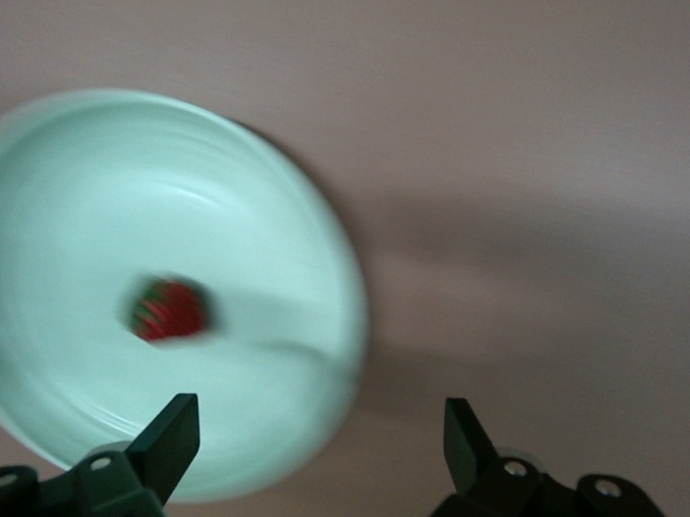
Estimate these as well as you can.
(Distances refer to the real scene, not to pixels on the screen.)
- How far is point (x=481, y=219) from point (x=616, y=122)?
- 0.071m
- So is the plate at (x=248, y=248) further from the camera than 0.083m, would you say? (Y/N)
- Y
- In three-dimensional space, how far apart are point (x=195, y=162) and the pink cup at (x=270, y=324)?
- not found
